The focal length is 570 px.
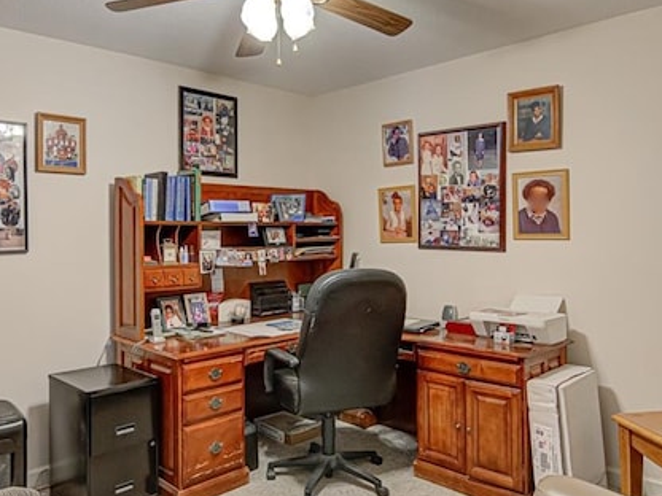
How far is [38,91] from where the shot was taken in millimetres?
3040

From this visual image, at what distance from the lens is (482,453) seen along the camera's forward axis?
2.89m

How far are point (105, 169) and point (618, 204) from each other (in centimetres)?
281

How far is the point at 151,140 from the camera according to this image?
139 inches

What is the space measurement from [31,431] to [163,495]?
2.67ft

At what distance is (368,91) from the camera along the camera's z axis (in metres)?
4.18

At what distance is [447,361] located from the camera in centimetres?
304

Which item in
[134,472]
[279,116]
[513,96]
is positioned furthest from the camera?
[279,116]

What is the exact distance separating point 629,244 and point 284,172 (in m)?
2.39

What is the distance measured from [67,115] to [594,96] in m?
2.84

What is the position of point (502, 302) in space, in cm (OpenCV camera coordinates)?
(102, 33, 346)

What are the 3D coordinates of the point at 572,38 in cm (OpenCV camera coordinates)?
(128, -112, 318)

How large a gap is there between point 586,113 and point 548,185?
412 millimetres

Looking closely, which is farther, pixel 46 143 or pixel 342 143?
pixel 342 143

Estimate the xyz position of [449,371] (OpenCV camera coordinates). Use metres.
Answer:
(0.62, 0.65, 3.03)

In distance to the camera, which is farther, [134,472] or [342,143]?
[342,143]

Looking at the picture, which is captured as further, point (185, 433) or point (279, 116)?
point (279, 116)

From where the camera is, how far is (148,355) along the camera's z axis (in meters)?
2.94

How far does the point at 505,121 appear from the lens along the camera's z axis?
11.3 ft

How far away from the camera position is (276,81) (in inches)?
161

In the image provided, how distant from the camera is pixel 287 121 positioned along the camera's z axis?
438cm

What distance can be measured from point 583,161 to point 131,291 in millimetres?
2556

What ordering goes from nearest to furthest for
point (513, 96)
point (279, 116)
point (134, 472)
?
point (134, 472)
point (513, 96)
point (279, 116)
